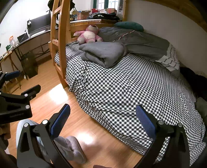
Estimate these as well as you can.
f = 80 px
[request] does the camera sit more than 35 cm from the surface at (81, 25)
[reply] Yes.
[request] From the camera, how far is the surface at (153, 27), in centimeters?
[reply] 86.2 cm.
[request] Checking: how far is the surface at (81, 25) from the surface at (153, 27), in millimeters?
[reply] 1137 mm.
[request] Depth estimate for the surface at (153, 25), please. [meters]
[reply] 0.835 m.
